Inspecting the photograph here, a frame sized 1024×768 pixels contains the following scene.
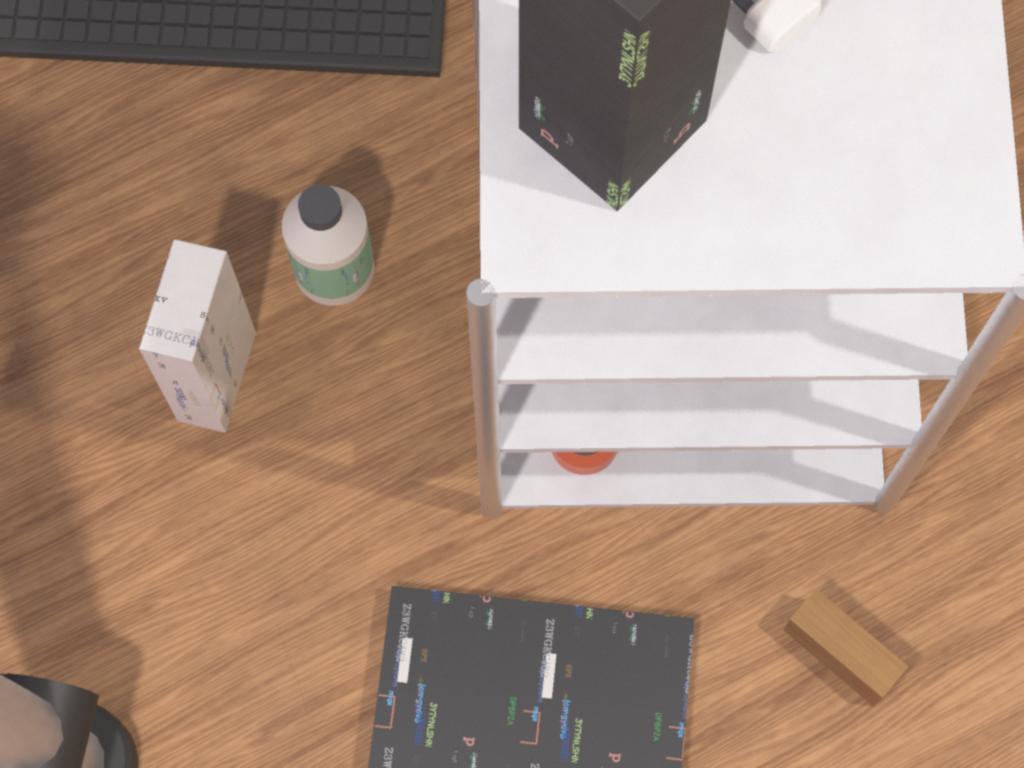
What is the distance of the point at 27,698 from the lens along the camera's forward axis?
1267 millimetres

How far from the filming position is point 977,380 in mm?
1223

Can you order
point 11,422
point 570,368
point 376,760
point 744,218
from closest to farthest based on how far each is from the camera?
point 744,218 < point 570,368 < point 376,760 < point 11,422

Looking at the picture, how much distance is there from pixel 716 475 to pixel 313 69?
445mm

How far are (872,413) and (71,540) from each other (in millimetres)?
580

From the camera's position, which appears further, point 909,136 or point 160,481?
point 160,481

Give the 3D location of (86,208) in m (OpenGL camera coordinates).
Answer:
(-0.323, 0.133, -1.599)

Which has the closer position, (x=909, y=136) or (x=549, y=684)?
(x=909, y=136)

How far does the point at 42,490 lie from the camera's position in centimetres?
153.2

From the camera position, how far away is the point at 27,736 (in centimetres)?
126.3

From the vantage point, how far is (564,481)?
4.999 ft

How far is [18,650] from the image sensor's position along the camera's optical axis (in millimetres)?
1496

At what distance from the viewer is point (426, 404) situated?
155.1 cm

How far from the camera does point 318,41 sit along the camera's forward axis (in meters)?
1.623

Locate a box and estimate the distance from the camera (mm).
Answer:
[198,335], 1390 mm

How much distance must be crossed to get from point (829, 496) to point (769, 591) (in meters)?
0.082

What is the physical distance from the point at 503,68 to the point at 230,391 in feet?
1.554

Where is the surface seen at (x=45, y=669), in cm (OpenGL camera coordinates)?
(-33.1, -20.2, -149.2)
